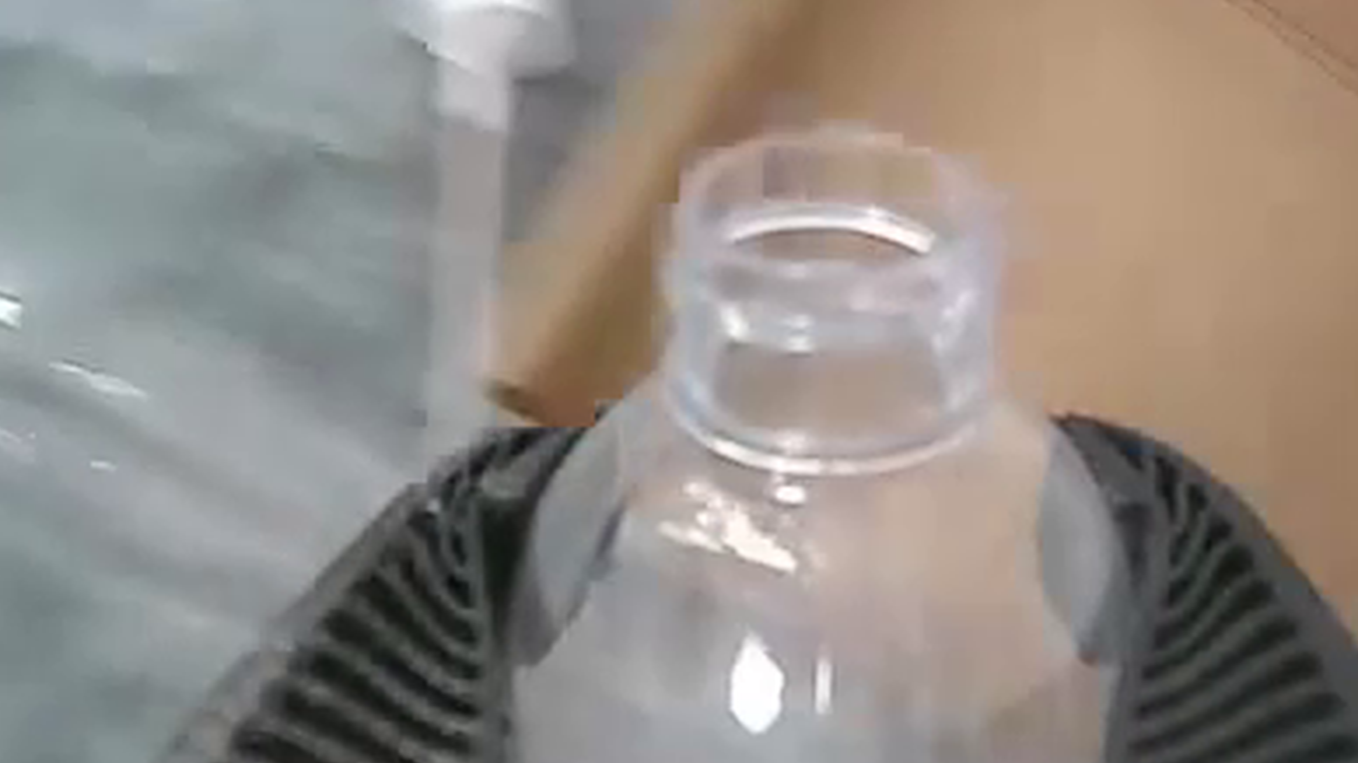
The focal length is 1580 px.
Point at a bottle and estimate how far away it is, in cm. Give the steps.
Location: (824, 572)
Opposite edges: (516, 586), (1121, 586)
Apparent span = 1121 − 516 = 605 px
Actual span ≈ 4.3 cm
Distance = focal length × actual span ÷ apparent span = 1580 × 4.3 ÷ 605 = 11.2 cm
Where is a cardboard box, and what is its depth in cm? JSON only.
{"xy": [1321, 183], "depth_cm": 36.7}
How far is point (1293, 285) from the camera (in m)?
0.36
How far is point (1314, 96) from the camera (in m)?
0.37
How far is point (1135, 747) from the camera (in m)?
0.10
